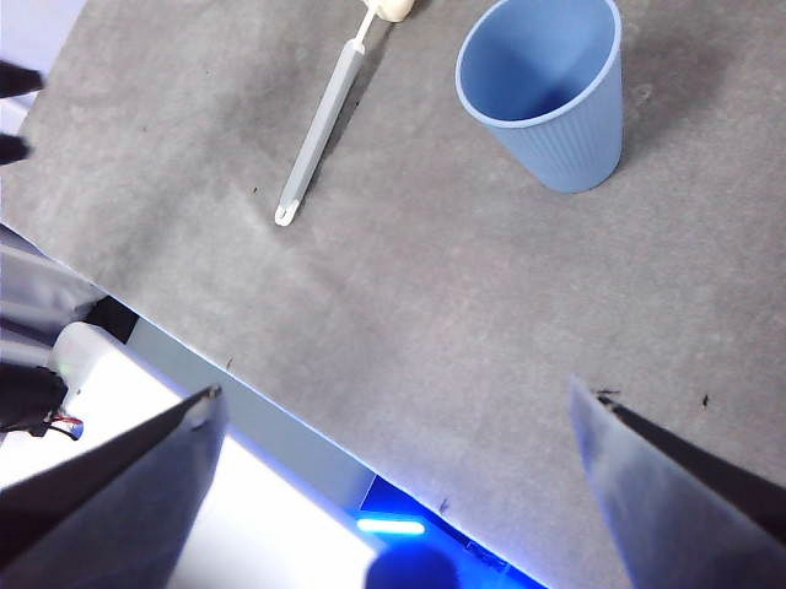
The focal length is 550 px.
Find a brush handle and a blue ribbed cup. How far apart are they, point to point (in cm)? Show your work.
Brush handle: pixel (350, 60), depth ≈ 46.0 cm
Blue ribbed cup: pixel (538, 70), depth ≈ 33.3 cm
Gap across the image ≈ 13.8 cm
Depth gap = 46.0 - 33.3 = 12.7 cm
Straight-line distance = √(gap across the image² + depth gap²) = √(13.8² + 12.7²) = 18.8 cm
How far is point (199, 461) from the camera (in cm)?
11.4
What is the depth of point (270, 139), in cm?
50.8
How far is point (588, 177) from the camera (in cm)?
33.3
